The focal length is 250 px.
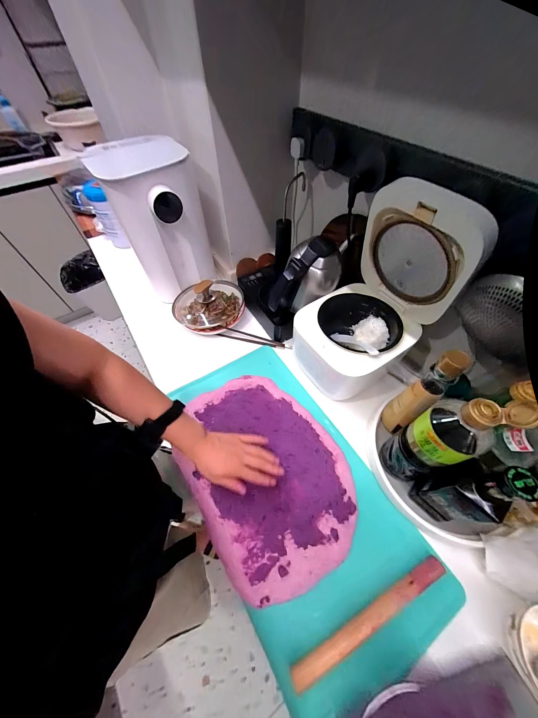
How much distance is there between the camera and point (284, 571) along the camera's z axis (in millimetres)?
412

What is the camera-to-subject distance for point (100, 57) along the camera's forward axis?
600 mm

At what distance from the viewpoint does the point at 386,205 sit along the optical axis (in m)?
0.440

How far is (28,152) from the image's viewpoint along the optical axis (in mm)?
1449

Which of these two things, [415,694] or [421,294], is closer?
[415,694]

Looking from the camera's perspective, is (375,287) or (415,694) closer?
(415,694)

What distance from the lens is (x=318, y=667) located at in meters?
0.345

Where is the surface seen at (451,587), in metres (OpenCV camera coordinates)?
(0.299, 0.373, 0.401)

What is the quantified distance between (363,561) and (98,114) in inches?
52.97

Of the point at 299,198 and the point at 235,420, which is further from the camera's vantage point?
the point at 299,198

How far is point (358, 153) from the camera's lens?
547mm

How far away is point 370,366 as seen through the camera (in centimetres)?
47.6

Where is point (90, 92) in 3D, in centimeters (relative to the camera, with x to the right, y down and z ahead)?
(-52.2, -77.9, 71.9)

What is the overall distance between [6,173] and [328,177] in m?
1.879

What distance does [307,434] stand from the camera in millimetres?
538

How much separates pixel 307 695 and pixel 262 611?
104mm

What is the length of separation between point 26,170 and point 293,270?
180.2 centimetres

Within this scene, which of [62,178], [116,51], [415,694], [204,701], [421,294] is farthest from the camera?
[62,178]

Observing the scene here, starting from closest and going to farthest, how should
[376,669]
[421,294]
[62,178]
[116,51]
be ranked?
[376,669] → [421,294] → [116,51] → [62,178]

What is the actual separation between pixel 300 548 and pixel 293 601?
0.237 ft

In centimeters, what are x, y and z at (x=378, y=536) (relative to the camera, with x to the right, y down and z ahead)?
(19.7, 32.0, 44.3)

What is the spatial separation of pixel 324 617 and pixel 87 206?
150.5cm

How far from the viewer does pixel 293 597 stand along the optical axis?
39.9 cm
